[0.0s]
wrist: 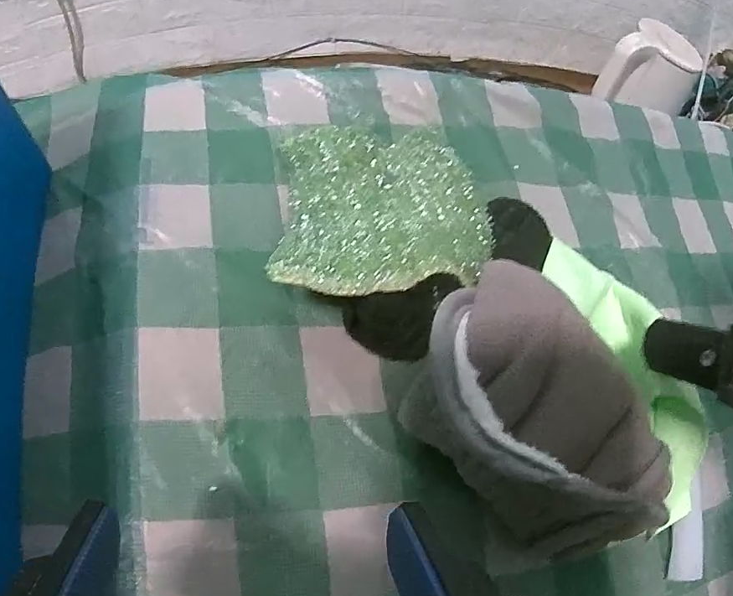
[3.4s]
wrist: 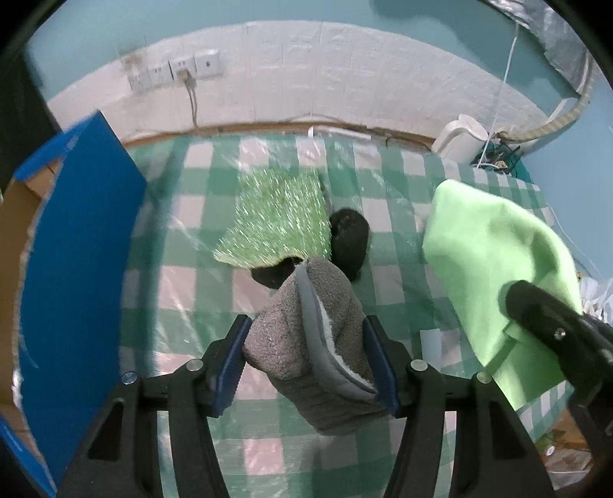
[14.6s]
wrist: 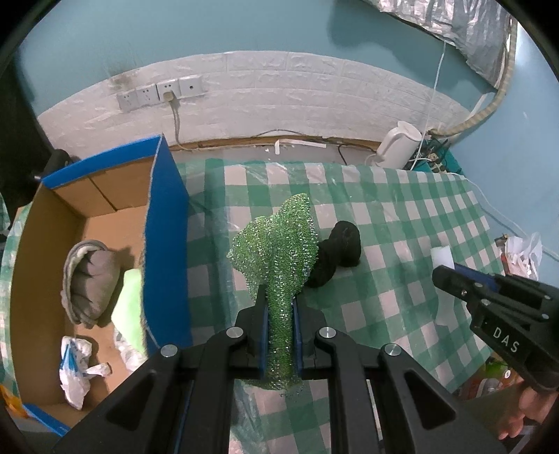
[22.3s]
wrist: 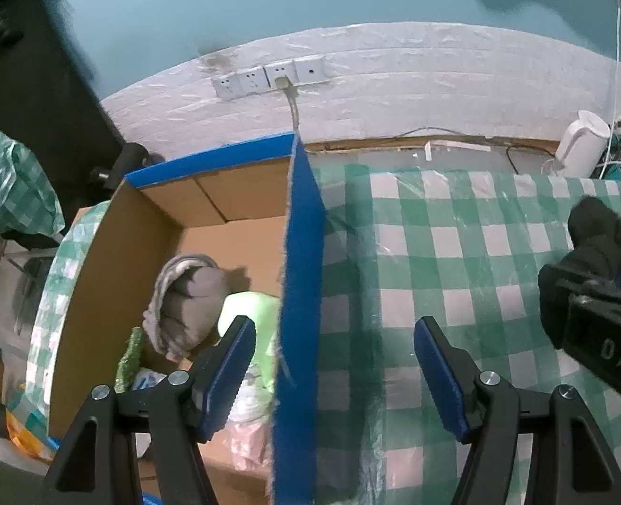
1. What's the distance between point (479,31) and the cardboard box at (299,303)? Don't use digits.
seventy-nine centimetres
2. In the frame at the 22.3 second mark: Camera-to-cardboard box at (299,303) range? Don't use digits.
nineteen centimetres
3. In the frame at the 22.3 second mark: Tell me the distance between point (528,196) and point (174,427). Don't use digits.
thirty-eight centimetres
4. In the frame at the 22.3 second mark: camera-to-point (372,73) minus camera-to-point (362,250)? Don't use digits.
thirty-nine centimetres
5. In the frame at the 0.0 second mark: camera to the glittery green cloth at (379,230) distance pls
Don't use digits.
eighteen centimetres
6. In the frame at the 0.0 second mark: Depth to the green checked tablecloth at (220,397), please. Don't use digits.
seventeen centimetres
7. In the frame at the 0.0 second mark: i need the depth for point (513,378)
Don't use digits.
sixteen centimetres
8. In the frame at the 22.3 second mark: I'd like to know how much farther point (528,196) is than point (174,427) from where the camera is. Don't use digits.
twenty-one centimetres
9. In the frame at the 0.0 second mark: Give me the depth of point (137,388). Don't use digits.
sixteen centimetres
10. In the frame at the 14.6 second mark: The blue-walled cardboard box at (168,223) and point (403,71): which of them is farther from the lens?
point (403,71)
